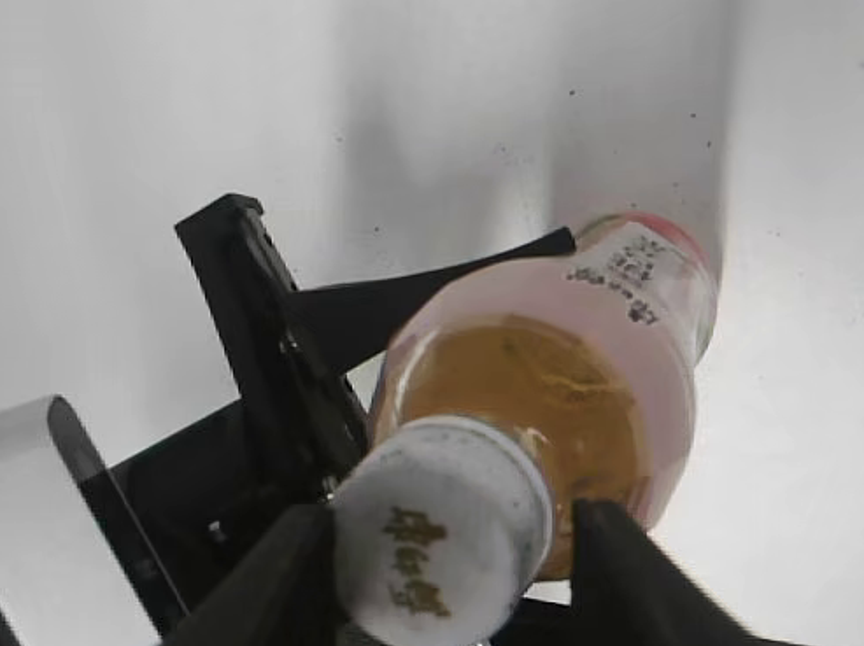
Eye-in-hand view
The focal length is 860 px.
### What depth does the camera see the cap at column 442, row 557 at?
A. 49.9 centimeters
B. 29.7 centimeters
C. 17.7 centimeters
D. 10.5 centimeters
D

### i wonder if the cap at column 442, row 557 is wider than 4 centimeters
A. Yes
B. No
B

